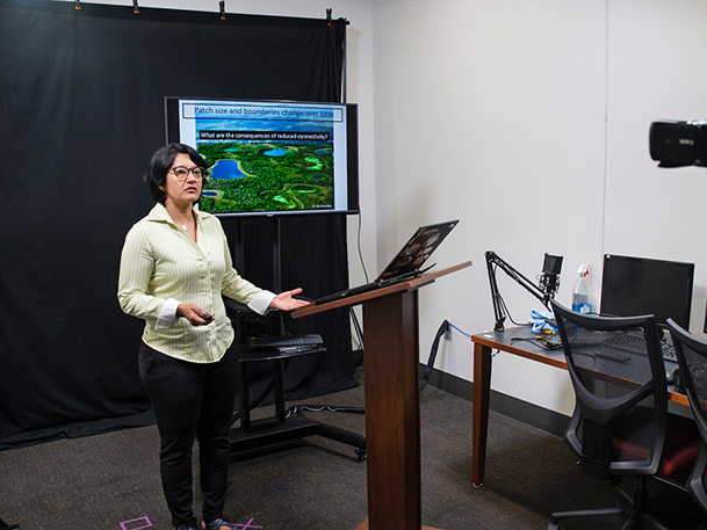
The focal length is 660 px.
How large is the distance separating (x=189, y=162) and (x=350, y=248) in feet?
8.11

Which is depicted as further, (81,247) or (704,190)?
(81,247)

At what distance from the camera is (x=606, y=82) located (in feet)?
10.3

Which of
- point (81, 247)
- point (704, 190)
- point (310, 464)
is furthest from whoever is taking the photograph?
point (81, 247)

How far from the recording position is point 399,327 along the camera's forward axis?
2255mm

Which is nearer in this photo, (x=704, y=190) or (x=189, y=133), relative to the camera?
(x=704, y=190)

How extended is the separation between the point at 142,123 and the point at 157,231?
1979 mm

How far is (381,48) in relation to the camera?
4.90 meters

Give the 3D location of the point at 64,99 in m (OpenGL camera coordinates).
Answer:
(-1.70, 0.98, -4.07)

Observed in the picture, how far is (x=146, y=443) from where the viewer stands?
12.7 feet

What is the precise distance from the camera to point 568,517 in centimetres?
259

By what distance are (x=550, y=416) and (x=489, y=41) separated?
87.4 inches

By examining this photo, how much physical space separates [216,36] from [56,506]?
293 centimetres

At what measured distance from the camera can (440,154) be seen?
14.4 feet

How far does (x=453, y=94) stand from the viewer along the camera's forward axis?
4.22 metres

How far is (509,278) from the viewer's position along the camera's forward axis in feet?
12.6

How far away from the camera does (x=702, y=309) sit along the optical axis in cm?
276

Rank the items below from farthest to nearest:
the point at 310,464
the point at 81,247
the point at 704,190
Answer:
1. the point at 81,247
2. the point at 310,464
3. the point at 704,190

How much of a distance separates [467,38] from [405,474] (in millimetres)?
2823

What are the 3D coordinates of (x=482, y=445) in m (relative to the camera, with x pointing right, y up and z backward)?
(0.61, -0.85, -3.04)

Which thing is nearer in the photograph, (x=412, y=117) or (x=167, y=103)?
(x=167, y=103)

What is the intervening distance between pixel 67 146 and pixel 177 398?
227cm

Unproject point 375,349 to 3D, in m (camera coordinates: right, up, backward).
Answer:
(0.08, -0.30, -2.33)
